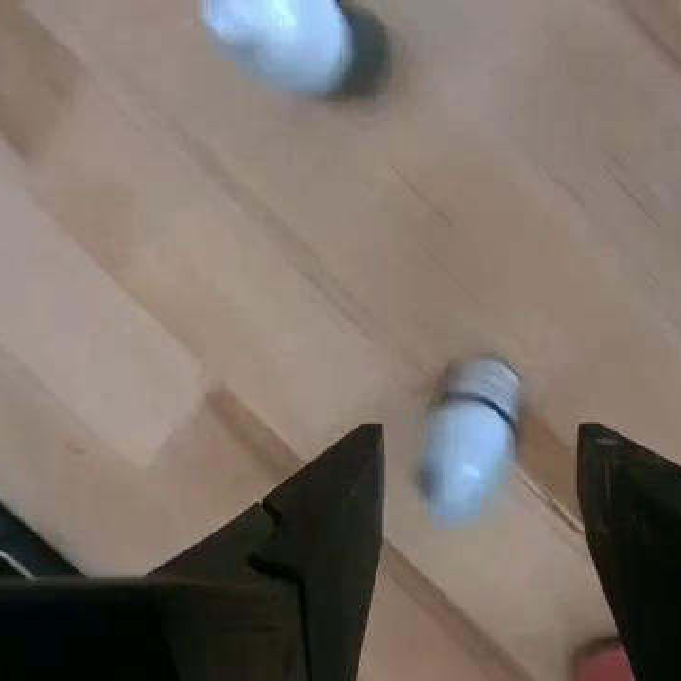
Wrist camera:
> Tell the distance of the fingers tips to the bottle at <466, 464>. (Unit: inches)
~0.4 inches
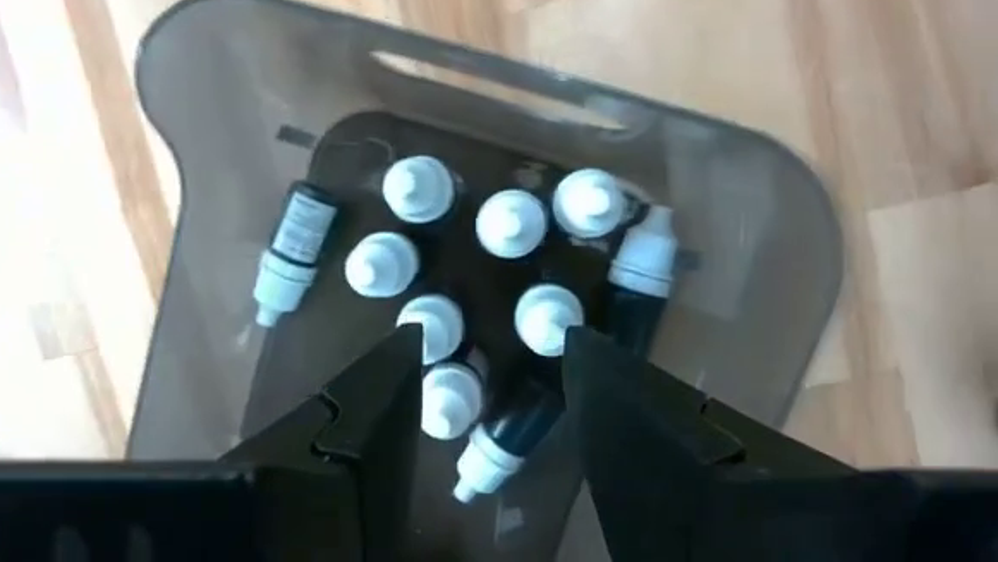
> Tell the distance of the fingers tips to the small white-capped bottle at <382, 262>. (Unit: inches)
~1.8 inches
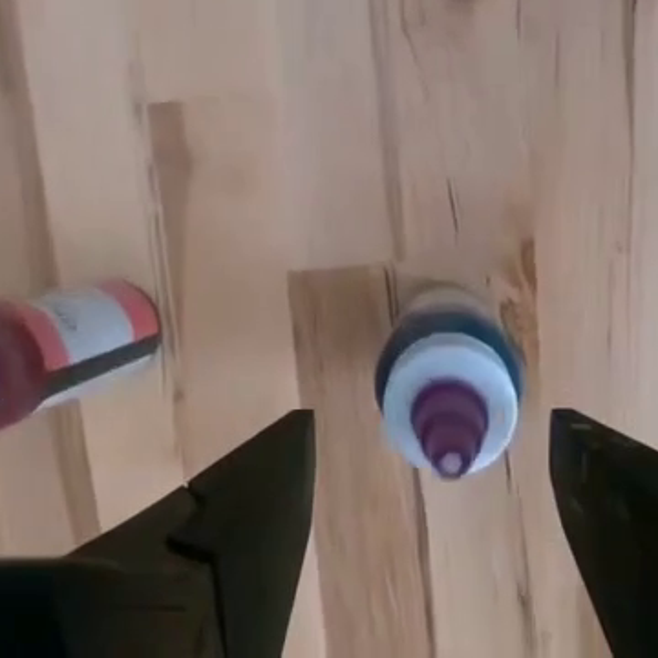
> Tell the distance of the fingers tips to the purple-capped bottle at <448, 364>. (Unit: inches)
~0.5 inches
